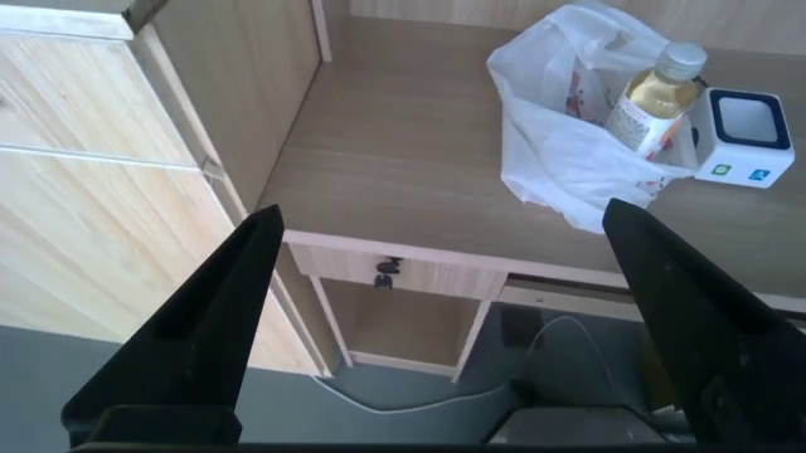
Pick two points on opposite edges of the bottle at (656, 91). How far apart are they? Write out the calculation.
Physical size ≈ 5.8 cm
Edge pixels: (636, 77), (684, 111)
Size in the image = √((684 − 636)² + (111 − 77)²) = 59 px
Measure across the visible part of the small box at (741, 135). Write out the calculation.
Physical size ≈ 11.8 cm
Edge pixels: (735, 184), (747, 92)
Size in the image = √((747 − 735)² + (184 − 92)²) = 93 px
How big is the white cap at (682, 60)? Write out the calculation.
Physical size ≈ 3.8 cm
Edge pixels: (662, 50), (700, 70)
Size in the image = √((700 − 662)² + (70 − 50)²) = 43 px
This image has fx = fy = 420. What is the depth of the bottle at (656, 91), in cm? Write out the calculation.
Depth = focal length × physical size / size in the image = 420 × 5.8 / 59 = 41.3 cm
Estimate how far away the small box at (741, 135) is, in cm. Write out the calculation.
Depth = focal length × physical size / size in the image = 420 × 11.8 / 93 = 53.3 cm
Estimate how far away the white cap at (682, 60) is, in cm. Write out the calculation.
Depth = focal length × physical size / size in the image = 420 × 3.8 / 43 = 37.1 cm
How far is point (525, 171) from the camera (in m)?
0.469
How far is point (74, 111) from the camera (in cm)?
34.8
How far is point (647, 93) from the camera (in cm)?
41.8
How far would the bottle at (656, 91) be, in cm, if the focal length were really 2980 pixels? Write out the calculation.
Depth = focal length × physical size / size in the image = 2980 × 5.8 / 59 = 292.9 cm
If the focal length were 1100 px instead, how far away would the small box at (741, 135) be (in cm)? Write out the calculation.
Depth = focal length × physical size / size in the image = 1100 × 11.8 / 93 = 139.6 cm
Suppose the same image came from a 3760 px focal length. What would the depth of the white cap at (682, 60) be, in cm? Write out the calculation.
Depth = focal length × physical size / size in the image = 3760 × 3.8 / 43 = 332.3 cm
